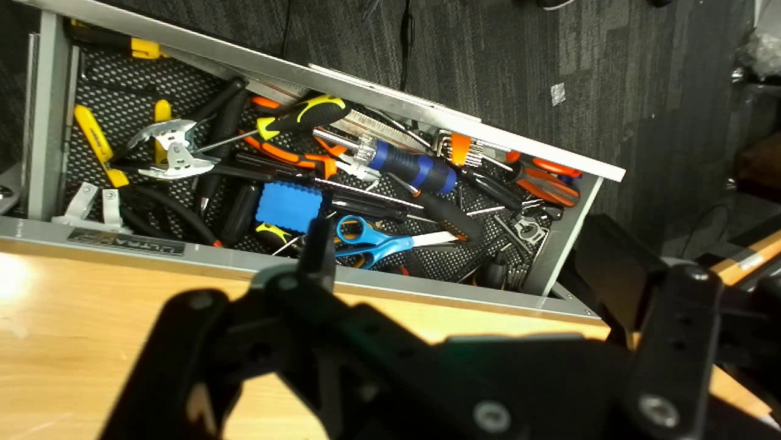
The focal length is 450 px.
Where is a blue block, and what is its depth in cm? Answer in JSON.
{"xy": [288, 205], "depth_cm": 43.8}
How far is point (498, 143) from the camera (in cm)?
49.6
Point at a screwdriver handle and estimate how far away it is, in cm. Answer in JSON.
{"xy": [321, 110], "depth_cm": 40.4}
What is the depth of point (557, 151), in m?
0.530
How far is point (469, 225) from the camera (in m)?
0.545
